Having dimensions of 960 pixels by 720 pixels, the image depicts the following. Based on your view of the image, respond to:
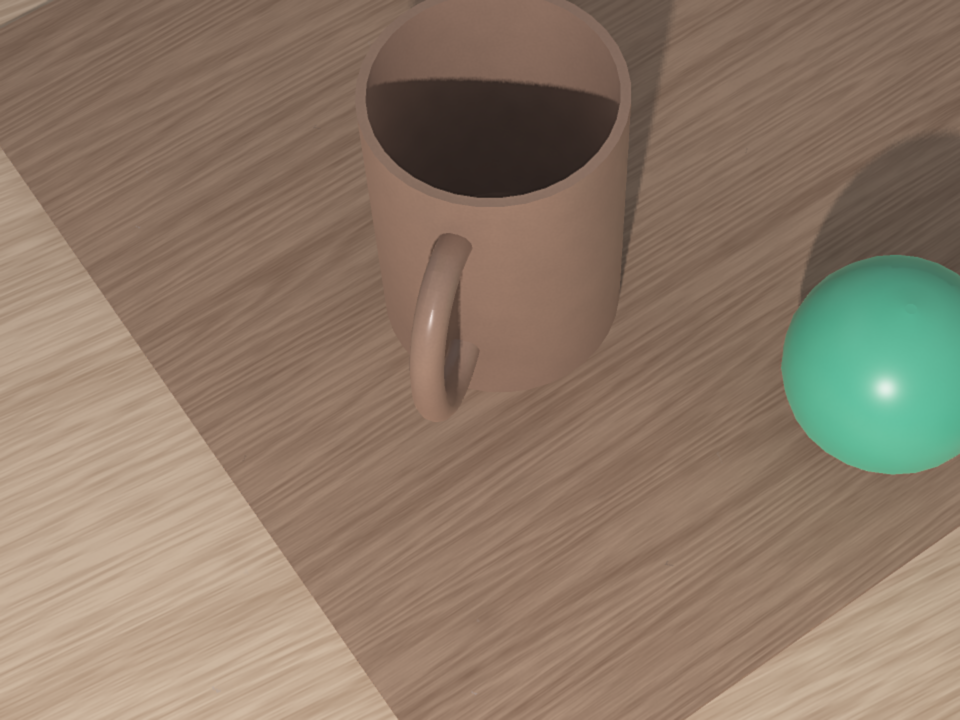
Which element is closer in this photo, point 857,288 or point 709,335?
point 857,288

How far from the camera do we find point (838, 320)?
1.778 ft

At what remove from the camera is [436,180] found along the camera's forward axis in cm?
61.7

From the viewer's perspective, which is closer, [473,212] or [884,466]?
[473,212]

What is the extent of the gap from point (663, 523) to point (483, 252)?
0.364ft

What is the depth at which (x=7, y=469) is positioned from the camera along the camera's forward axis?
59.8cm

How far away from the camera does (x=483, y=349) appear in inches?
22.76

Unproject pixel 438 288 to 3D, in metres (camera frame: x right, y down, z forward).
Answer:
(-0.012, -0.020, 0.514)

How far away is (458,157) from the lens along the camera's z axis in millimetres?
613

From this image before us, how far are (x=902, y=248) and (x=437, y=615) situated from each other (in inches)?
7.95

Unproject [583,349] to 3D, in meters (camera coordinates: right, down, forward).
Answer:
(0.033, -0.003, 0.598)

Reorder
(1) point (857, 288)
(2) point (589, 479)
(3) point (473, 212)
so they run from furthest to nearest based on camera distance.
(2) point (589, 479) → (1) point (857, 288) → (3) point (473, 212)

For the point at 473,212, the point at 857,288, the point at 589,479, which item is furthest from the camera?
the point at 589,479

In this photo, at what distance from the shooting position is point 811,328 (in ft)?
1.80

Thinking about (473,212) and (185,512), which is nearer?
(473,212)

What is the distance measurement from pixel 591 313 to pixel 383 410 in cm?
7.5

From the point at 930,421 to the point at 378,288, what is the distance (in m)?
0.19

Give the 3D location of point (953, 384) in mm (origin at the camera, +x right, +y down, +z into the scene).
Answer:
(136, 7, 533)

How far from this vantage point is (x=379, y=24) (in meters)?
0.68

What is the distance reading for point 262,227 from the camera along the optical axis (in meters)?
0.64

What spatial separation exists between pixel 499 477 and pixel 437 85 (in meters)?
0.12

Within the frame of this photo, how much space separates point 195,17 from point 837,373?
285 millimetres

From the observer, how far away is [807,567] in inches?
22.41
